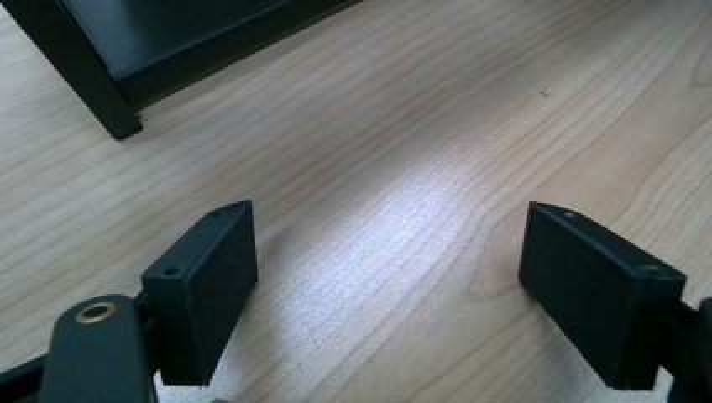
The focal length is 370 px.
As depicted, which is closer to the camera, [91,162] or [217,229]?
[217,229]

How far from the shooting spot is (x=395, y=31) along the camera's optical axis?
22.6cm

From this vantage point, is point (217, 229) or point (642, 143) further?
point (642, 143)

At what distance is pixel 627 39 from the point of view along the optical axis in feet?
0.72

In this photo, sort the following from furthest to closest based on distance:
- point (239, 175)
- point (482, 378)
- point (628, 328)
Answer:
point (239, 175) → point (482, 378) → point (628, 328)

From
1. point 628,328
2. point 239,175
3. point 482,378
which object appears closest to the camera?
point 628,328

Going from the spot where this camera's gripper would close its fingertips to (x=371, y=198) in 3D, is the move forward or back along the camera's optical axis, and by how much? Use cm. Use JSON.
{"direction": "forward", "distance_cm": 5.0}

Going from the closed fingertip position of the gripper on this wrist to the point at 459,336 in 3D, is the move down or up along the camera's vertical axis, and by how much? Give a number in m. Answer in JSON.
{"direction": "down", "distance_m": 0.041}

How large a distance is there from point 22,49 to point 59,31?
128 mm

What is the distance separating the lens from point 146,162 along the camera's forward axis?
17.5 centimetres

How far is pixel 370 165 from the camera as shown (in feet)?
0.57

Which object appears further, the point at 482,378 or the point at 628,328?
the point at 482,378

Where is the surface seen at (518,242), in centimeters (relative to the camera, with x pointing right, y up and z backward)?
(6.7, -1.7, -15.1)

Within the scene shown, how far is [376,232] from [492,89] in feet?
0.36

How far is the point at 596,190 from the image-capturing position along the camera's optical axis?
16.4cm

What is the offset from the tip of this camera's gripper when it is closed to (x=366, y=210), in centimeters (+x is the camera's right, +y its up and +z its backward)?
(-0.5, 0.4, -4.7)

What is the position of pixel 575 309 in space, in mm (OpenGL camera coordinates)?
(52, -26, -86)

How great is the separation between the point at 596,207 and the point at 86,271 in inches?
8.57

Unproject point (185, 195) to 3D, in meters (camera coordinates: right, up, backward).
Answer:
(-0.077, 0.003, -0.165)

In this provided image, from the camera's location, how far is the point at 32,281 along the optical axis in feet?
0.47

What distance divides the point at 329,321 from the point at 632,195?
14.5cm

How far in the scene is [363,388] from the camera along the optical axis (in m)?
0.12

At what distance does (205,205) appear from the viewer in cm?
16.2

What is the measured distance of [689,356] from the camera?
0.208 ft

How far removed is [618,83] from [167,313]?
0.789ft

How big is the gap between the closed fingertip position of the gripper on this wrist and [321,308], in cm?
4.7

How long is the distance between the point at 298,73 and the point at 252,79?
26 millimetres
